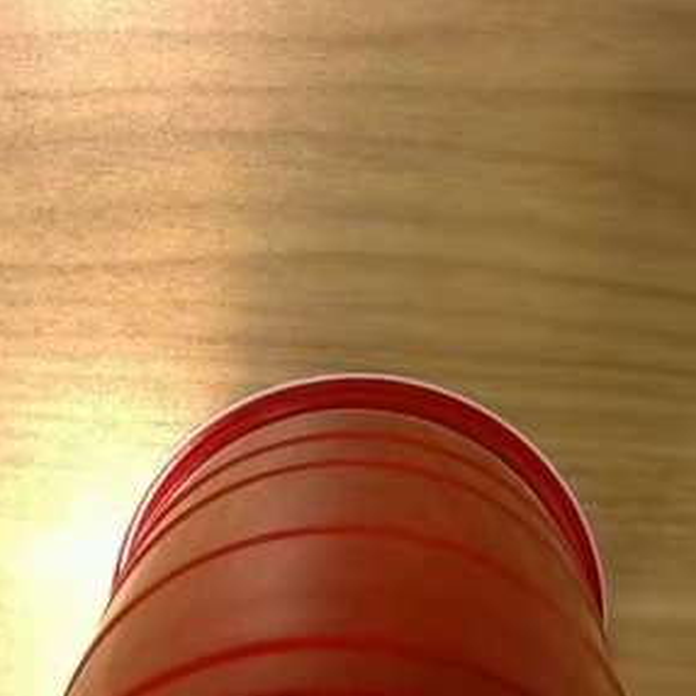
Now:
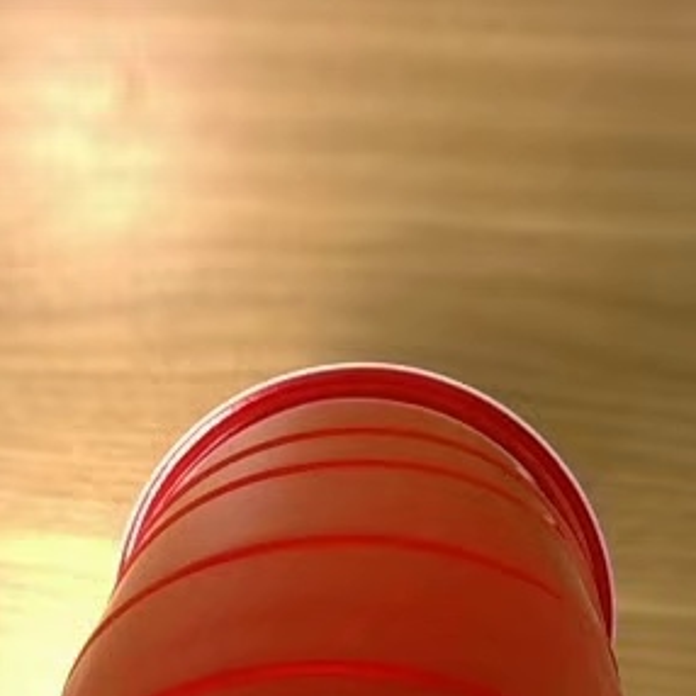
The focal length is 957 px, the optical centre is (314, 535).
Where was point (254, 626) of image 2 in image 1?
moved
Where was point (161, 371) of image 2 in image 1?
[66, 256]
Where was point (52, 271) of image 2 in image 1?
out of view
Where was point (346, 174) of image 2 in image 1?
out of view
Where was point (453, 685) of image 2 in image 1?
on the gripper
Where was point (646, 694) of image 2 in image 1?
out of view
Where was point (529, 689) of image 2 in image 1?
on the gripper
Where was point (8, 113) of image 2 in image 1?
out of view
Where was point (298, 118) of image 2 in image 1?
out of view
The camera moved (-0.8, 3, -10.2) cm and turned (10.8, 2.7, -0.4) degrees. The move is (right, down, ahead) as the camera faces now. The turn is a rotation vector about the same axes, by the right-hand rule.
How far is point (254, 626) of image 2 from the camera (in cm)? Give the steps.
Same point in image 1: it moved, so can't triangulate
Depth by eye ≈ 7.5 cm
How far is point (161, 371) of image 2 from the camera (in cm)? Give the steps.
Same point in image 1: (66, 256)
Lens distortion: small
With the camera's turn undone = (66, 256) rotated by (-10.8, -2.7, 0.4) degrees = (28, 440)
Parallax in x = 28 - 161 = -133 px
Pixels from centre = 28 - 314 = -286 px
Depth = (focal length × move right - pixels from centre × move ahead) / parallax = (957 × (-0.8) - (-286) × (-10.2)) / (-133) = (-765.6 - 2917.2) / (-133) = -3682.8 / (-133) = 27.7 cm
